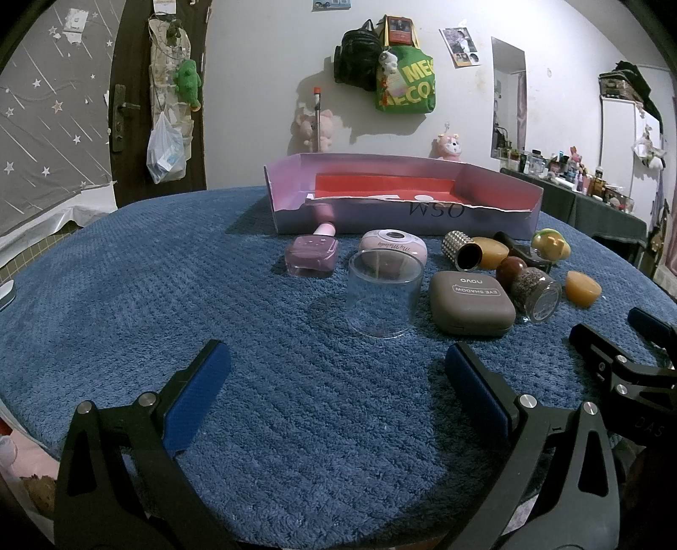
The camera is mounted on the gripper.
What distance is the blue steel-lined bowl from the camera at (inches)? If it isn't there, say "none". none
Find the taupe eye-shadow case and give the pixel. If it isn't there, say "none". x=472, y=303
Where in the image do you see the purple bottle, and how far from the camera (in inches)? If it isn't there, say "none". x=312, y=255, 6.9 inches
Give me the depth of point x=477, y=464. Measure in inches. 2.5 inches
How much distance separates the camera from the blue textured cloth near x=148, y=296 (inches)? If it isn't there, say "none". 5.9 inches
